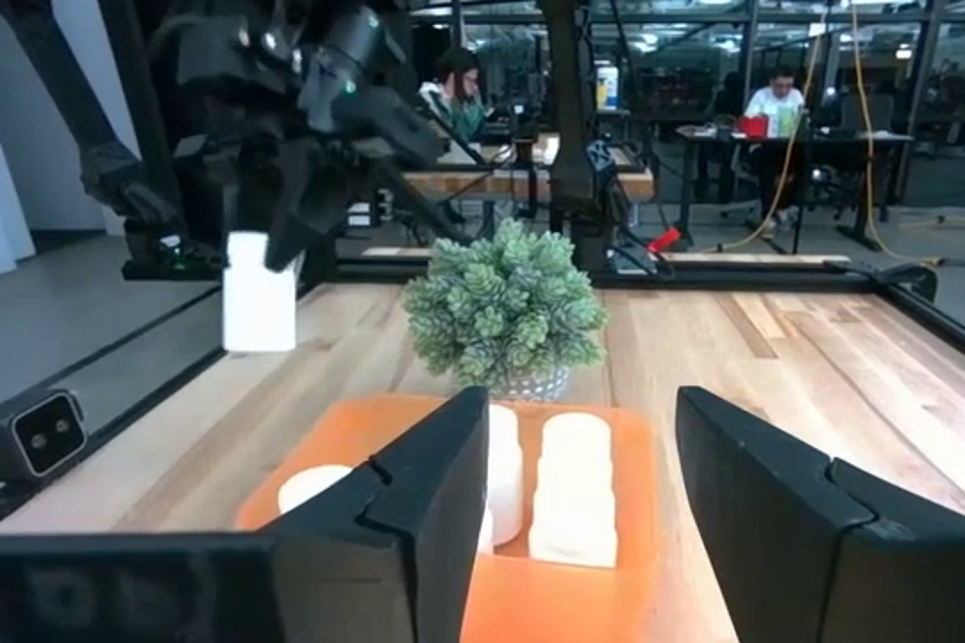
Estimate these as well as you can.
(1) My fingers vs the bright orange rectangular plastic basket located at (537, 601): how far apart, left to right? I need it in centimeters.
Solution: Left 1.2 cm.
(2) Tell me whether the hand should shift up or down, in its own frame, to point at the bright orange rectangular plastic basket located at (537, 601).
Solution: Down.
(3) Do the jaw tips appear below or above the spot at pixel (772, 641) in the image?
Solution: Above.
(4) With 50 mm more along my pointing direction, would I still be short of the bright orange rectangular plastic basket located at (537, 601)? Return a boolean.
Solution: True
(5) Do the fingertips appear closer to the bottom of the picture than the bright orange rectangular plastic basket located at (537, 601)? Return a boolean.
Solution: False.
